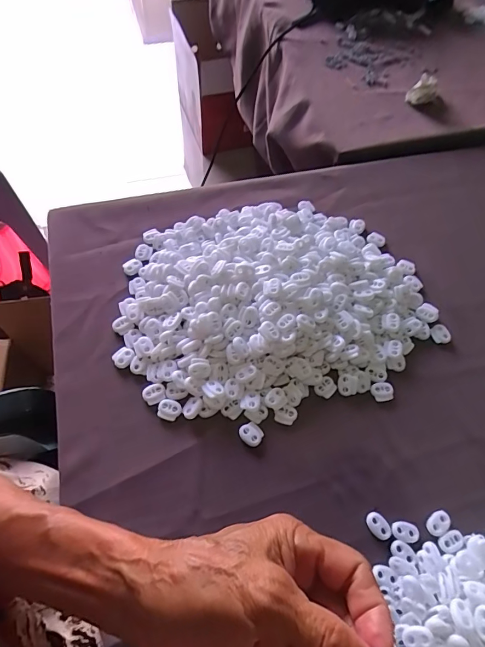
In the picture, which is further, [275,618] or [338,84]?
[338,84]

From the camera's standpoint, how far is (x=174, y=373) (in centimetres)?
39.9

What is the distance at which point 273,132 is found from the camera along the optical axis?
2.290 feet

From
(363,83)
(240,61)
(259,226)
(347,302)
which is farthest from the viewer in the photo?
(240,61)

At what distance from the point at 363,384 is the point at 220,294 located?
0.559 feet

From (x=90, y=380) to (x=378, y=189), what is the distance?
438mm

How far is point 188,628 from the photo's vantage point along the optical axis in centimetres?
17.7

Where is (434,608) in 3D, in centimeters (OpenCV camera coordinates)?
(14.6, 21.7, 31.1)

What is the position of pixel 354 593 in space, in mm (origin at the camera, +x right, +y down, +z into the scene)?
(54, 129, 195)

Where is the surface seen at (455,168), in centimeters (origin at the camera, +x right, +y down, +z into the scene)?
(29.7, -21.7, 57.1)

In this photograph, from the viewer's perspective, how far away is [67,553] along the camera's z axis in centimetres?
21.2

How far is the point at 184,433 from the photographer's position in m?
0.388

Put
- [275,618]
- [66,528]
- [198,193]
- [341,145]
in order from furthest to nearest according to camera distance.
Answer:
1. [341,145]
2. [198,193]
3. [66,528]
4. [275,618]

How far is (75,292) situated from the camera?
455mm

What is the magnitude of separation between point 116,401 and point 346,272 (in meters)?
0.278

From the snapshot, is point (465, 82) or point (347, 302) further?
point (465, 82)

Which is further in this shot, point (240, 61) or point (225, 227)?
point (240, 61)

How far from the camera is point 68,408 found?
397mm

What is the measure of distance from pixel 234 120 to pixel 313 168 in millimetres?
740

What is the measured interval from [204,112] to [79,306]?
36.63 inches

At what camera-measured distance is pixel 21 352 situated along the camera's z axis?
0.814 metres

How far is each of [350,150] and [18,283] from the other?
0.811 meters

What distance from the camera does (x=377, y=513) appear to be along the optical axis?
35.7 centimetres
